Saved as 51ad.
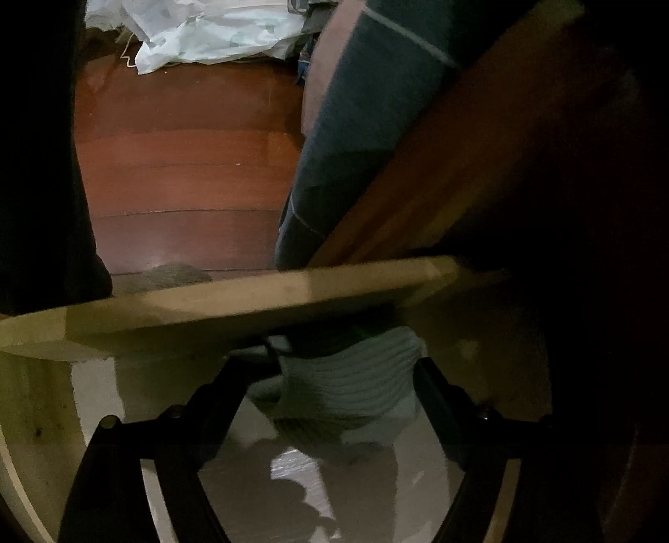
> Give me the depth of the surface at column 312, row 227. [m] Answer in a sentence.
The surface at column 312, row 227 lies at roughly 0.185 metres from the camera.
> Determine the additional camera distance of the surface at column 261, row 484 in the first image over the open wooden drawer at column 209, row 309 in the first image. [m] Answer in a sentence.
The range offset of the surface at column 261, row 484 in the first image beyond the open wooden drawer at column 209, row 309 in the first image is 0.035 metres.
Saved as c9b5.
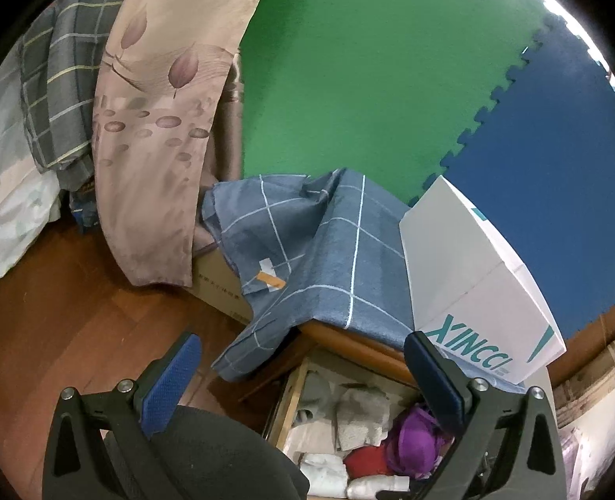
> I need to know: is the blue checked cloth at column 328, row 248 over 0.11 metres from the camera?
Yes
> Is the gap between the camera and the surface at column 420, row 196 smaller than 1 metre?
Yes
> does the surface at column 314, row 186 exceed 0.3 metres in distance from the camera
Yes
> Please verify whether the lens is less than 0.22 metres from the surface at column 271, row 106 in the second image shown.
No
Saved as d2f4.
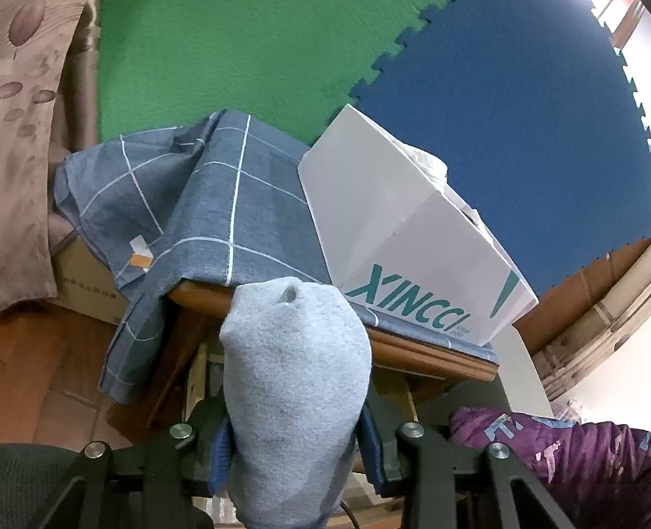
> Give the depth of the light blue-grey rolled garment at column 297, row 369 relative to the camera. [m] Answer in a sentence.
The camera is separated from the light blue-grey rolled garment at column 297, row 369 by 0.075 metres.
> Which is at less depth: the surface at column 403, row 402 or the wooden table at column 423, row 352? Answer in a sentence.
The surface at column 403, row 402 and the wooden table at column 423, row 352 differ in depth, and the closer of them is the wooden table at column 423, row 352.
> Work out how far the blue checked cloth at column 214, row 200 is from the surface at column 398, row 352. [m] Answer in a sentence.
The real-world distance between the blue checked cloth at column 214, row 200 and the surface at column 398, row 352 is approximately 0.211 metres.
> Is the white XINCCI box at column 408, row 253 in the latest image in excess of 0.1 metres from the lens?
Yes
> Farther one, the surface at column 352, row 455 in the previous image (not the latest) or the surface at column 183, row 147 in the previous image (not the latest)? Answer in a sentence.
Depth comparison of the surface at column 352, row 455 in the previous image (not the latest) and the surface at column 183, row 147 in the previous image (not the latest): the farther is the surface at column 183, row 147 in the previous image (not the latest).
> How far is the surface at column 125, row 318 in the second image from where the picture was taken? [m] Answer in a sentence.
The estimated depth of the surface at column 125, row 318 in the second image from the camera is 0.502 metres.
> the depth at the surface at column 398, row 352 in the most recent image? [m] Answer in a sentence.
From where the picture was taken, the surface at column 398, row 352 in the most recent image is about 0.266 metres away.
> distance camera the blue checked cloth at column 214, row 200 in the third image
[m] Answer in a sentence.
From the lens, the blue checked cloth at column 214, row 200 in the third image is about 0.225 metres away.
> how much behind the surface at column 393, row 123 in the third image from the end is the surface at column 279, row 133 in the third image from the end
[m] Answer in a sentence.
Subtracting the depth of the surface at column 393, row 123 in the third image from the end from that of the surface at column 279, row 133 in the third image from the end gives 0.442 metres.
